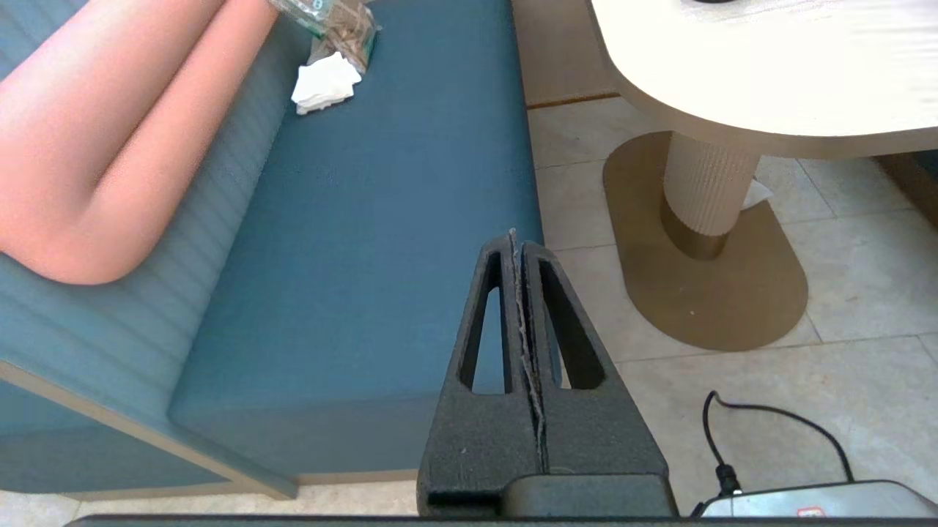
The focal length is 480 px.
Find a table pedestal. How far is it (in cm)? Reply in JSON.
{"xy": [711, 268], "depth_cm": 108.1}
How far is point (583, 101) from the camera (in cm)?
155.9
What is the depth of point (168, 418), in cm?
59.5
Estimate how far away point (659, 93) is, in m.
0.375
